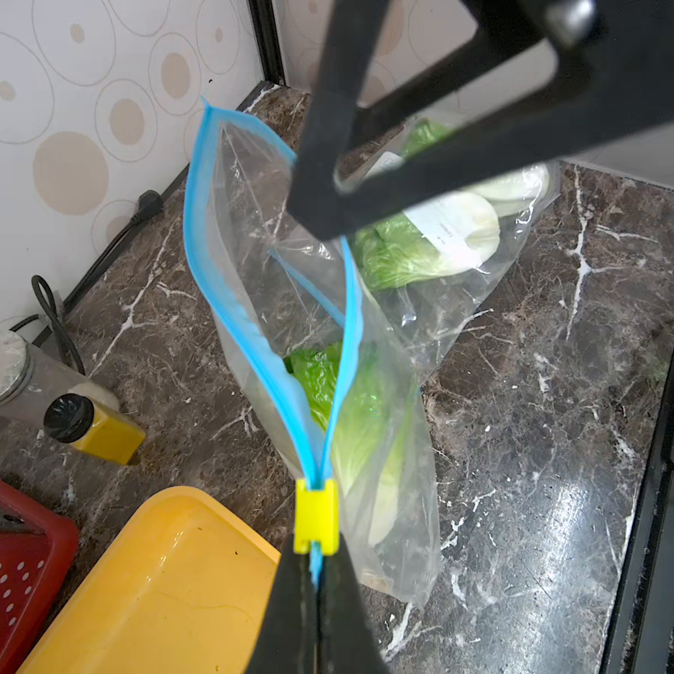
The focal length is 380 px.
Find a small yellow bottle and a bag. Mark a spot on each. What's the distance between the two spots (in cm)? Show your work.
Small yellow bottle: at (84, 424), depth ≈ 36.1 cm
Bag: at (436, 256), depth ≈ 42.9 cm
Offset in the image plane ≈ 39.5 cm
Depth offset = 42.9 - 36.1 = 6.8 cm
Distance = √(offset in the image plane² + depth offset²) = √(39.5² + 6.8²) = 40.1 cm
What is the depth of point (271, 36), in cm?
70.1
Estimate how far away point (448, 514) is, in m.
0.38
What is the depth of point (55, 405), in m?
0.36
